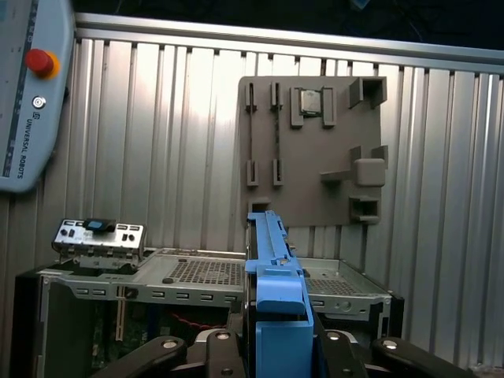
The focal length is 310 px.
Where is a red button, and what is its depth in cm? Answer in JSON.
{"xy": [39, 62], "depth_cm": 38.9}
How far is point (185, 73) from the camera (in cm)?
45.0
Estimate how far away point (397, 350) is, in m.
0.103
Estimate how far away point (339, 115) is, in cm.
45.3
